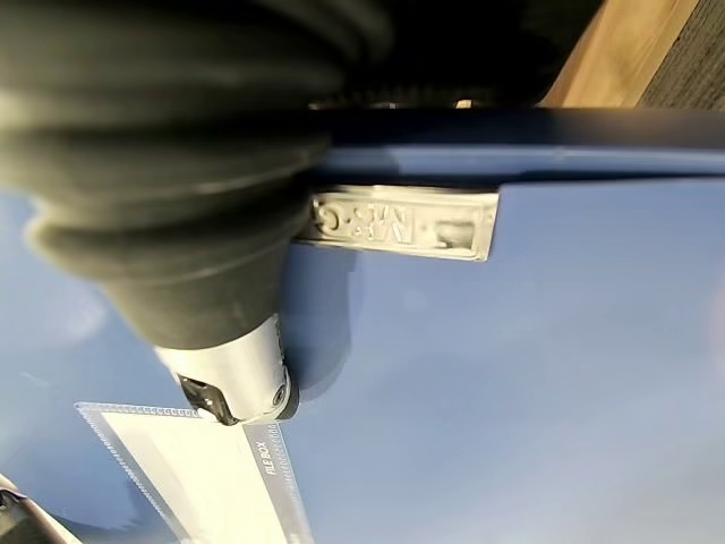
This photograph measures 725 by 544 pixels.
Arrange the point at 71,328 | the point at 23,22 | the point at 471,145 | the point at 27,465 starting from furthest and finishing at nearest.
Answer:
the point at 27,465 > the point at 71,328 > the point at 471,145 > the point at 23,22

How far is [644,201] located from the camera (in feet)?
0.205

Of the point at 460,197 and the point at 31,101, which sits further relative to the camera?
the point at 460,197

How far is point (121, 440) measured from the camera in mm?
136

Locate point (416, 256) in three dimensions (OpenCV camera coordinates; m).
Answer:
(0.015, -0.007, 0.075)

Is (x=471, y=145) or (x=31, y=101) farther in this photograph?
(x=471, y=145)

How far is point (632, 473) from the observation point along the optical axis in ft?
0.341

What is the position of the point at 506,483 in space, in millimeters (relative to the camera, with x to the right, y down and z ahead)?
(53, 63, 116)

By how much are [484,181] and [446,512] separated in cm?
12.5

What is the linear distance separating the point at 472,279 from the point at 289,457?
0.305 ft

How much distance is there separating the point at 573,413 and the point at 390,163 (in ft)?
0.262

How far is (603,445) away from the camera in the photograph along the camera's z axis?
99mm

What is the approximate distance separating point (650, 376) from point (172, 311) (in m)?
0.104

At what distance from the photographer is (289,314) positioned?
0.290ft

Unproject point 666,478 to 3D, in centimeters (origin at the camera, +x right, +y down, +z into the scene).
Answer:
(9.5, 5.5, 10.3)

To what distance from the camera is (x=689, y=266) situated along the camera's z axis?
67mm

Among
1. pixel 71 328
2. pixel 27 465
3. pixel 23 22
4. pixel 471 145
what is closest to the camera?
pixel 23 22

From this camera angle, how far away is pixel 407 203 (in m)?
0.068

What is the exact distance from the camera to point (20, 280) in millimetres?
97

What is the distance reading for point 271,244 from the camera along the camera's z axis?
0.206 ft

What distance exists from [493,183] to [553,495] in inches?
4.28

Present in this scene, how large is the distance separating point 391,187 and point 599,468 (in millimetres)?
105

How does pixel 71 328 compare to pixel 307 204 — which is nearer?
pixel 307 204
